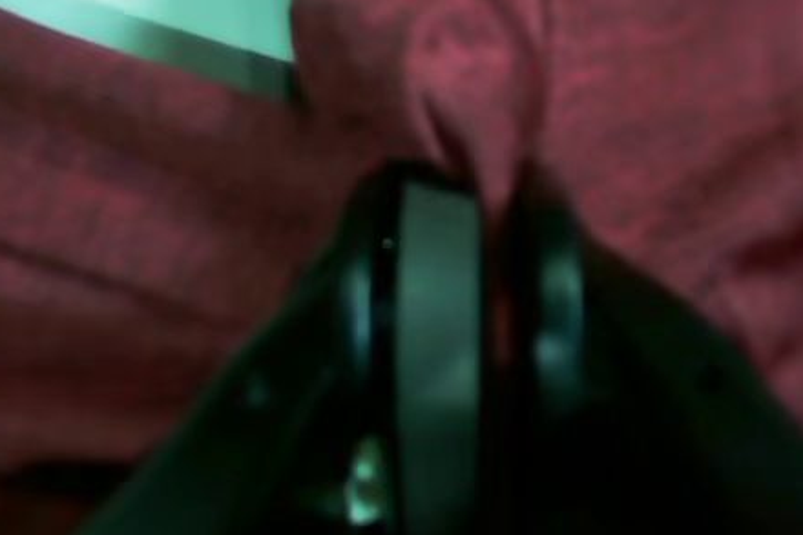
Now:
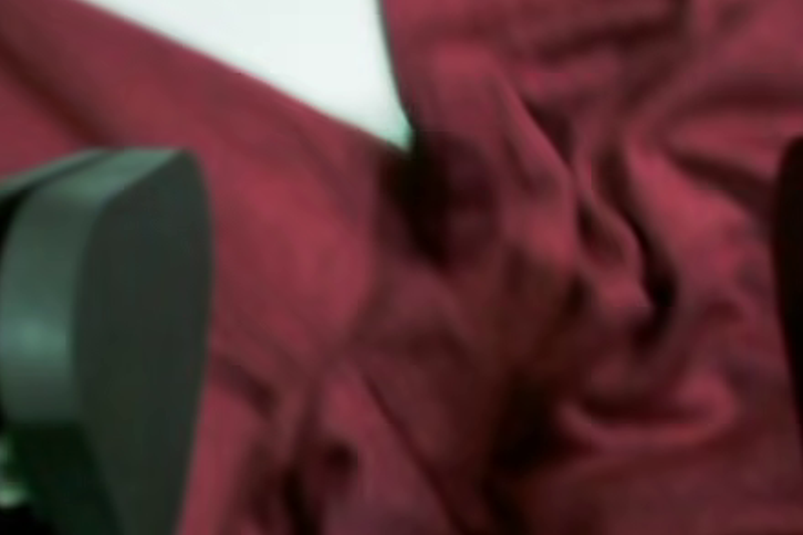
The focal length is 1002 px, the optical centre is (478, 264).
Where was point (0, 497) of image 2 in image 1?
on the gripper
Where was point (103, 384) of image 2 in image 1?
on the gripper
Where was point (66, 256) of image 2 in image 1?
on the gripper
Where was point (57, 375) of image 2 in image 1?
on the gripper
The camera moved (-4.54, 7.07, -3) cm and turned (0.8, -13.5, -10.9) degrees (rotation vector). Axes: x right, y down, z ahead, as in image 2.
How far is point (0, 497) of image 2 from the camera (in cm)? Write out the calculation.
Same point in image 1: it moves with the camera, so can't triangulate
Depth by eye ≈ 7.8 cm
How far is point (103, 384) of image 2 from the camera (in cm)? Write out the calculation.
Same point in image 1: it moves with the camera, so can't triangulate
Depth by eye ≈ 7.8 cm
